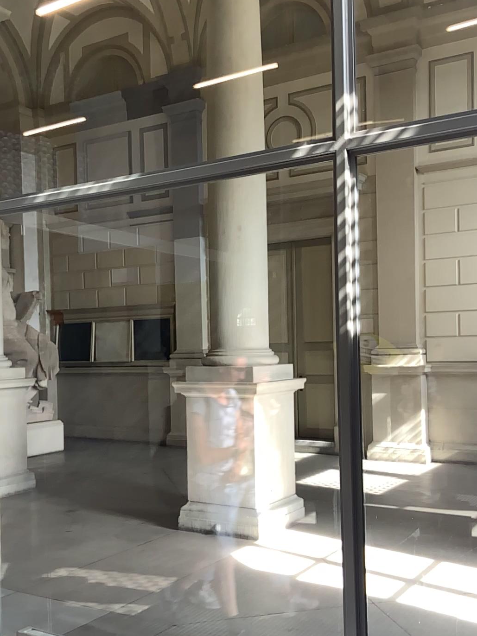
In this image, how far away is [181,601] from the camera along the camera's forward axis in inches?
183

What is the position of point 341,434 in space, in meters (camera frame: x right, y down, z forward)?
(0.35, 0.39, 2.49)

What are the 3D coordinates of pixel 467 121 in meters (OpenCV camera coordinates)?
(0.73, -0.62, 2.38)

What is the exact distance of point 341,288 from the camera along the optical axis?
8.16 ft

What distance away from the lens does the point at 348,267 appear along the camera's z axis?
98.3 inches

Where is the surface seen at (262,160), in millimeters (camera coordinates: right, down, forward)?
(87, -584, 2763)

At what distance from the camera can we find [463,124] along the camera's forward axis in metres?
2.38

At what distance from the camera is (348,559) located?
2546 millimetres

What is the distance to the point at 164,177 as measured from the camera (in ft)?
9.81

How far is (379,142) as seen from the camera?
2.55m

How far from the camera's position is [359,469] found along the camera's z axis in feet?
8.29

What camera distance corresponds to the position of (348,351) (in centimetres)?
250
